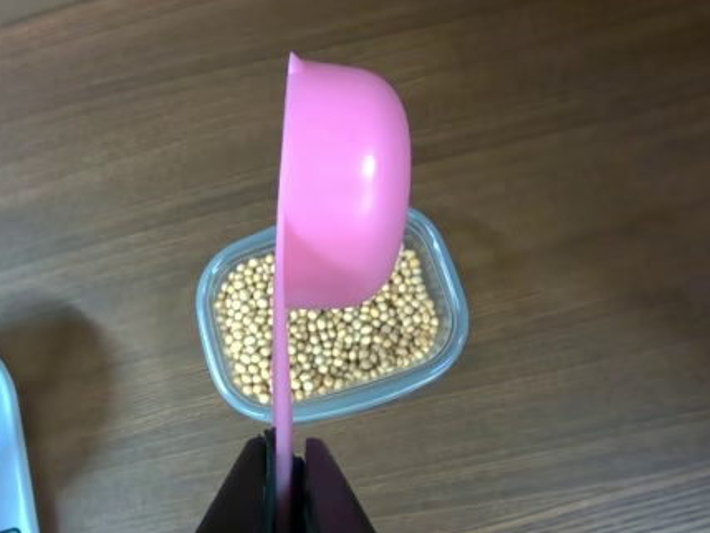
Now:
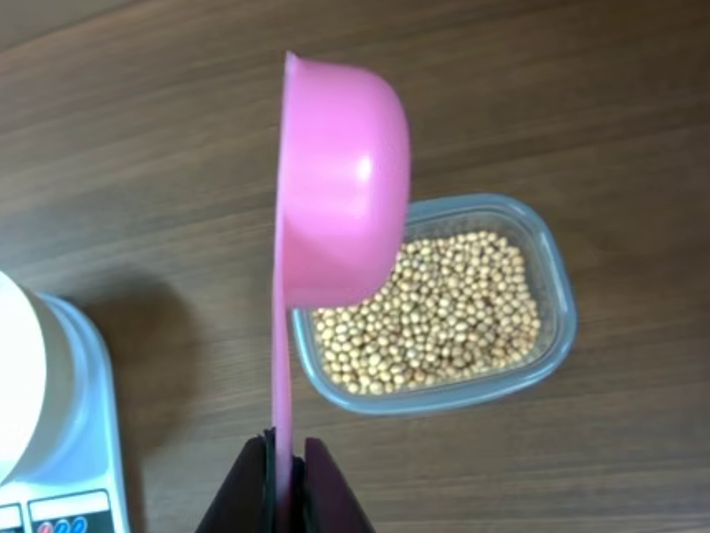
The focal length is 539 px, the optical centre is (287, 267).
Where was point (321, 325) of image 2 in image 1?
[230, 338]
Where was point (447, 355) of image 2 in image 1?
[354, 358]
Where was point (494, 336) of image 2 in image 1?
[397, 337]
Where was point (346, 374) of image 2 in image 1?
[257, 385]
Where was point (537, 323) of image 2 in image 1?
[435, 321]
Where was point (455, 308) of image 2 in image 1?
[360, 312]
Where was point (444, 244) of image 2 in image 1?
hidden
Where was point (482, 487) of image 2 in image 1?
[397, 483]
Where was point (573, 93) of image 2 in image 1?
[458, 103]
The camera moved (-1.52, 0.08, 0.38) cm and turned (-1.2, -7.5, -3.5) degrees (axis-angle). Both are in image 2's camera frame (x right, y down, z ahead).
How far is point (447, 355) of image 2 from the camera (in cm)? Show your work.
In image 1: (354, 358)
Lens distortion: small
Without the rotation = (354, 358) rotated by (1.2, 7.5, 3.5) degrees = (421, 355)
Shift in x = 421 − 447 = -26 px
Pixels from centre = 421 − 287 = 134 px
Depth = (focal length × move right − pixels from centre × move ahead) / shift = (539 × (-1.52) − 134 × 0.38) / (-26) = (-819.28 − 50.92) / (-26) = -870.2 / (-26) = 33.5 cm
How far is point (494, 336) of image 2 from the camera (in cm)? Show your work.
In image 1: (397, 337)
Lens distortion: small
Without the rotation = (397, 337) rotated by (1.2, 7.5, 3.5) degrees = (468, 337)
Shift in x = 468 − 494 = -26 px
Pixels from centre = 468 − 287 = 181 px
Depth = (focal length × move right − pixels from centre × move ahead) / shift = (539 × (-1.52) − 181 × 0.38) / (-26) = (-819.28 − 68.78) / (-26) = -888.06 / (-26) = 34.2 cm
